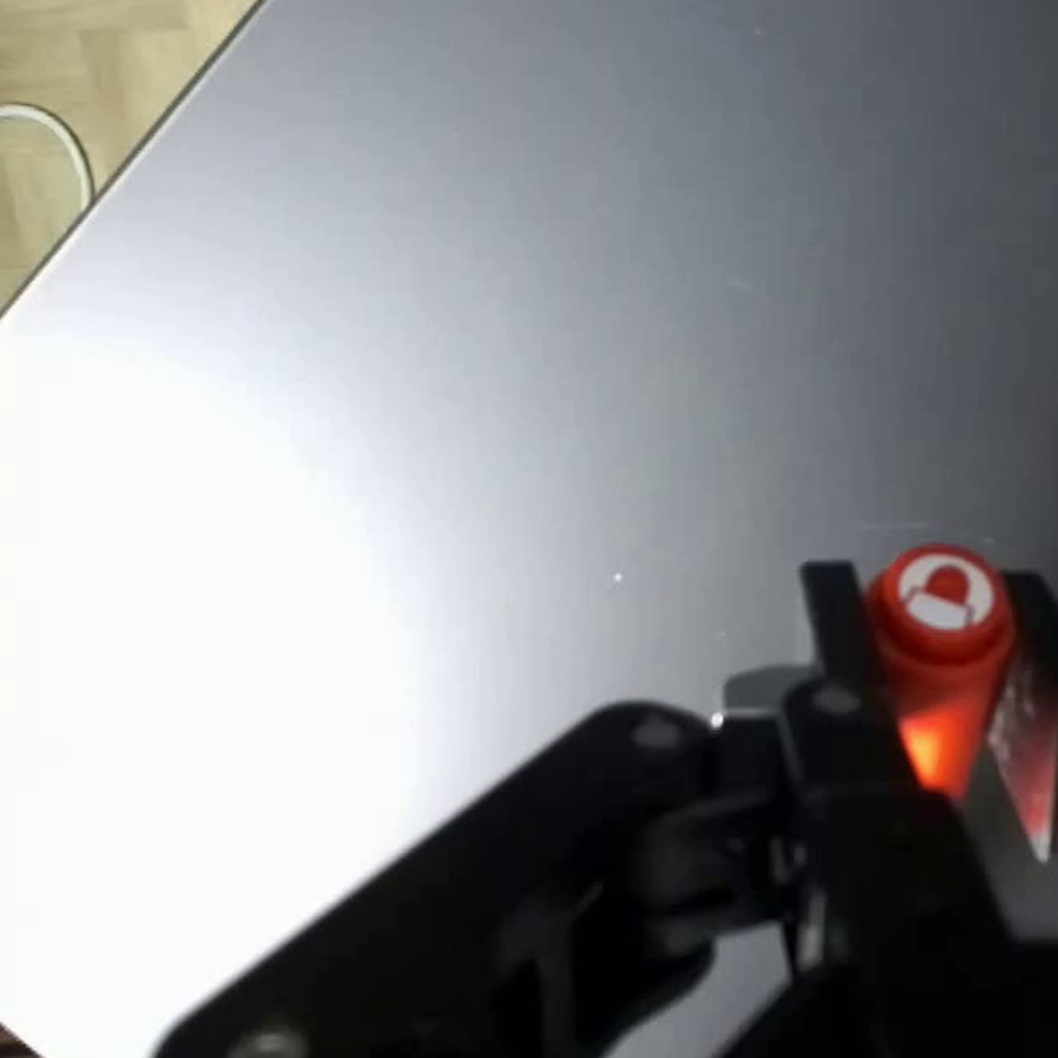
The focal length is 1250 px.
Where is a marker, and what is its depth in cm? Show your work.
Pixel: (941, 645)
Opposite edges: (924, 546), (977, 758)
Size in pixels = sqrt((977 - 924)^2 + (758 - 546)^2) = 219 px
True size: about 2.9 cm
Distance = focal length * true size / size in pixels = 1250 * 2.9 / 219 = 16.6 cm
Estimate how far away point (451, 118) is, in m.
0.211
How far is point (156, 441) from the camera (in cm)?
24.3
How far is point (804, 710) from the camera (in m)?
0.127
